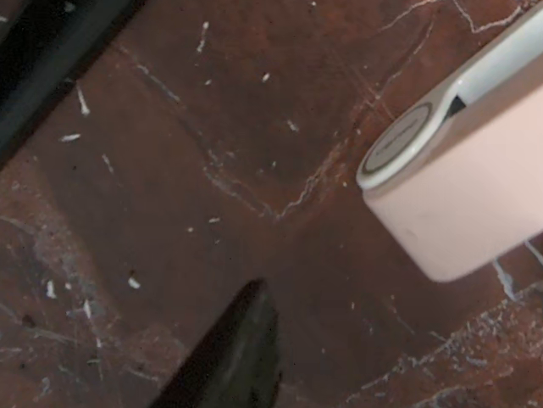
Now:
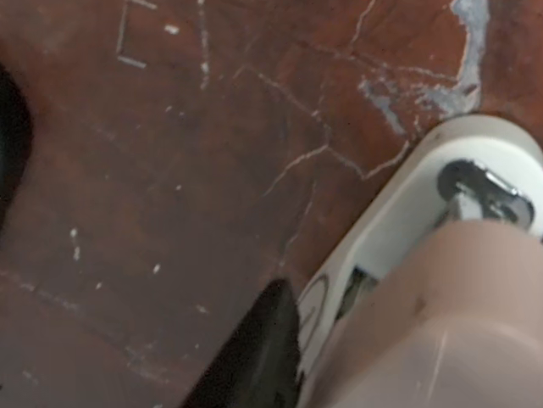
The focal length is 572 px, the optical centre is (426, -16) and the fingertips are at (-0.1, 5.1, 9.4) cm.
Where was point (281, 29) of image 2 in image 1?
out of view
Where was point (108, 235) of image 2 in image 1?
[235, 35]
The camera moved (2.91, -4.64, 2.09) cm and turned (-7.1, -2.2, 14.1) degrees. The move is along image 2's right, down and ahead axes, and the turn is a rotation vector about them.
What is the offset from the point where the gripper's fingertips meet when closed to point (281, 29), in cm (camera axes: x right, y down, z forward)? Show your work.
Same point in image 1: out of view, so can't triangulate
Estimated depth ≈ 10.6 cm
Right of the camera = (x - centre x) · depth / focal length = (281 - 426) · 10.6 / 572 = -2.7 cm
Down from the camera = (y - centre y) · depth / focal length = (29 - (-16)) · 10.6 / 572 = 0.8 cm
From the fingertips = (right, down, depth) - fingertips = (-2.7, 0.8, 10.6) - (-0.1, 5.1, 9.4) = (-2.6, -4.3, 1.2) cm
Would closing now pinch that exact spot? no
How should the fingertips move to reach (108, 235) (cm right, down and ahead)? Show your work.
Same point in image 1: (235, 35)
Lens distortion: small
With the camera's turn undone = (235, 35) rotated by (7.1, 2.2, -14.1) degrees = (270, 6)
Disparity in y = 6 - 235 = -229 px
Pixels from centre = 6 - (-16) = 22 px
Depth = (focal length · move down - pixels from centre · move ahead) / disparity = (572 · (-4.64) - 22 · 2.09) / (-229) = (-2654.08 - 45.98) / (-229) = -2700.06 / (-229) = 11.8 cm
Right of the camera ≈ -6.6 cm
Down from the camera ≈ 4.8 cm
From the fingertips = (right, down, depth) - fingertips = (-6.6, 4.8, 11.8) - (-0.1, 5.1, 9.4) = (-6.5, -0.3, 2.4) cm
Would closing now pinch that exact spot? no
